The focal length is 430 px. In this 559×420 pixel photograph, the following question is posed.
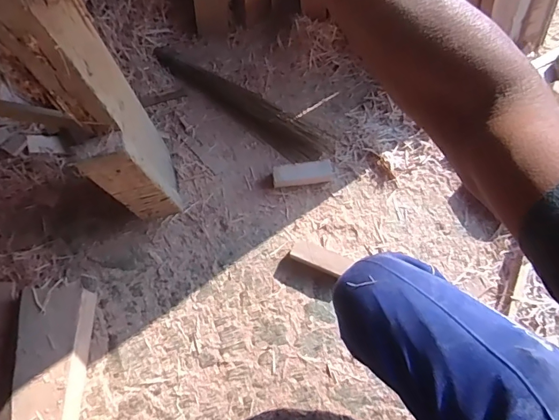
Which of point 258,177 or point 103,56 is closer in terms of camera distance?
point 103,56

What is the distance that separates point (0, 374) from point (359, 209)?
0.700 metres

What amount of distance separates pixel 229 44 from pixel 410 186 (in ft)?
1.754

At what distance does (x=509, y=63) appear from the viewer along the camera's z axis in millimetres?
281

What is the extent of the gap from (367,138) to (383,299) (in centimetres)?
46.3

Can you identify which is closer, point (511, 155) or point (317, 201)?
point (511, 155)

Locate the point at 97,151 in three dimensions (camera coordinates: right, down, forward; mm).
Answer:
(-242, -78, 566)

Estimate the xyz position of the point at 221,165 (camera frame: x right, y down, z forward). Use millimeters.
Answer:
(-119, -91, 878)

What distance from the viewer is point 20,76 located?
0.468 metres

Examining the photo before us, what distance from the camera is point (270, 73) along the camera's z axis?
96.9 centimetres

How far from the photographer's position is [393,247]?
813 mm

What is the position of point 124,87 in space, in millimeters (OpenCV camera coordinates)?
(-226, -179, 623)

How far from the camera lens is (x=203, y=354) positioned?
0.750 m

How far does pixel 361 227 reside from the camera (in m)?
0.831

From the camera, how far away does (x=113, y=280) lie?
2.595 ft

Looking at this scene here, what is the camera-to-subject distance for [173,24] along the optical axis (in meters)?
1.013

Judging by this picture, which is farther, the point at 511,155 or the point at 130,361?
the point at 130,361

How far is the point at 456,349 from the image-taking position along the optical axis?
18.51 inches

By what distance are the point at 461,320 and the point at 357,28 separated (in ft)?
1.121

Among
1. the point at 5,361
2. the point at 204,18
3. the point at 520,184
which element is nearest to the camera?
the point at 520,184

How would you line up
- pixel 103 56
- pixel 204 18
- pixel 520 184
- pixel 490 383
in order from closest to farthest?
1. pixel 520 184
2. pixel 490 383
3. pixel 103 56
4. pixel 204 18

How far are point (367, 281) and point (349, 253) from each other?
29.8cm

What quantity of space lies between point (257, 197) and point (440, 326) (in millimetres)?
464
